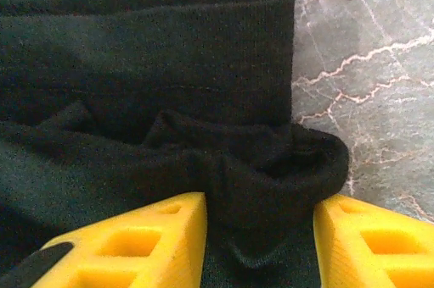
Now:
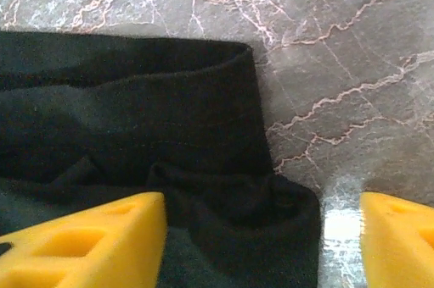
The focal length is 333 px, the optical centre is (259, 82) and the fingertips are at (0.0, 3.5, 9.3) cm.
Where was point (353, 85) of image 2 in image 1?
[385, 44]
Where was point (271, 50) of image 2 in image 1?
[307, 1]
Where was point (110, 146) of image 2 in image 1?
[112, 89]
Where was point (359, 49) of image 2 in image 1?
[396, 8]
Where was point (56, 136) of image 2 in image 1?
[45, 76]
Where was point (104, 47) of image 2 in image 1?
out of view
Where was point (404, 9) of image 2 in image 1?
out of view
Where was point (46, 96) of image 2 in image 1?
[39, 27]
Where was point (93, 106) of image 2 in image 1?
[102, 40]
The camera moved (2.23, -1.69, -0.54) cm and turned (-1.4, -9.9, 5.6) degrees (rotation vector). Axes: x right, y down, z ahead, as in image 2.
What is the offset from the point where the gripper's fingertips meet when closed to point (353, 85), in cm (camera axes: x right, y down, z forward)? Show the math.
Match in image 1: (385, 44)
Lens distortion: small
Without the rotation = (385, 44) rotated by (1.4, 9.9, -5.6) degrees = (451, 16)
Disparity in x = 451 - 353 = 98 px
Pixels from centre = 451 - 259 = 192 px
Depth = (focal length * move right - pixels from centre * move ahead) / disparity = (333 * 2.23 - 192 * (-0.54)) / 98 = (742.59 - (-103.68)) / 98 = 846.27 / 98 = 8.6 cm
Right of the camera = (x - centre x) * depth / focal length = (353 - 259) * 8.6 / 333 = 2.4 cm
Down from the camera = (y - centre y) * depth / focal length = (85 - 82) * 8.6 / 333 = 0.1 cm
From the fingertips = (right, down, depth) - fingertips = (2.4, 0.1, 8.6) - (0.0, 3.5, 9.3) = (2.4, -3.4, -0.7) cm
Is that point where the fingertips would close? no
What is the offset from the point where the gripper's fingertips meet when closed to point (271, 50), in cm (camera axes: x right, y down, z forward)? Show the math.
Match in image 1: (307, 1)
Lens distortion: small
Without the rotation = (307, 1) rotated by (1.4, 9.9, -5.6) degrees = (359, -18)
Disparity in x = 359 - 271 = 88 px
Pixels from centre = 359 - 259 = 100 px
Depth = (focal length * move right - pixels from centre * move ahead) / disparity = (333 * 2.23 - 100 * (-0.54)) / 88 = (742.59 - (-54)) / 88 = 796.59 / 88 = 9.1 cm
Right of the camera = (x - centre x) * depth / focal length = (271 - 259) * 9.1 / 333 = 0.3 cm
Down from the camera = (y - centre y) * depth / focal length = (50 - 82) * 9.1 / 333 = -0.9 cm
From the fingertips = (right, down, depth) - fingertips = (0.3, -0.9, 9.1) - (0.0, 3.5, 9.3) = (0.3, -4.4, -0.2) cm
Is that point where the fingertips would close? no
